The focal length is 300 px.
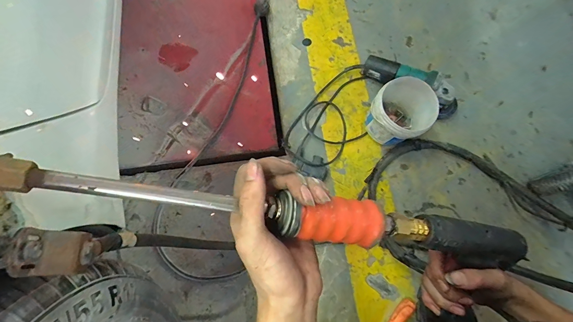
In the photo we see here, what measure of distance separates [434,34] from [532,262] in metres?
0.69

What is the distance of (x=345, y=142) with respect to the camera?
2.673 ft

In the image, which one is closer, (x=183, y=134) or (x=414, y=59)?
(x=183, y=134)

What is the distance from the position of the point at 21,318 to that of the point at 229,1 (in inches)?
36.20

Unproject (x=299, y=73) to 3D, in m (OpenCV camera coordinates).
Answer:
(0.039, -0.253, 0.866)

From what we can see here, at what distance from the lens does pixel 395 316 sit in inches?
26.64

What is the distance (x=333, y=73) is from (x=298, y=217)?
2.238 ft

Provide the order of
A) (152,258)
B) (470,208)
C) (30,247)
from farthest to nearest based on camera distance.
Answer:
1. (470,208)
2. (152,258)
3. (30,247)

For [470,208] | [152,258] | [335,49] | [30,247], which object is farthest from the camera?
[335,49]

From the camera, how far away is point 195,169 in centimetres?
78.8

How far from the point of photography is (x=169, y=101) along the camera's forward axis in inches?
33.30

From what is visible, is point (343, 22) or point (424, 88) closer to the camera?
point (424, 88)

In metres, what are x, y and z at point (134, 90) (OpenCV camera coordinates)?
(-0.431, -0.199, 0.847)

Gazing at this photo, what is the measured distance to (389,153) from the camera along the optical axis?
0.81 m

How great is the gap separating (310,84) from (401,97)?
250mm

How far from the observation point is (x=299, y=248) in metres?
0.30

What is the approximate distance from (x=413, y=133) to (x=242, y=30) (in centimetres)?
59.3

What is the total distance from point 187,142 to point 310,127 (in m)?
0.34

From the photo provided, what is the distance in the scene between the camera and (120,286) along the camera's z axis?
405mm

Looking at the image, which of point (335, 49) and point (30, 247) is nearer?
point (30, 247)

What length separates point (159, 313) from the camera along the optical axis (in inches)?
19.58

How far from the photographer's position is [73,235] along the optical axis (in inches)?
11.52

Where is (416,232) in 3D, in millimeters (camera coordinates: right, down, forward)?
(147, 81, 339)
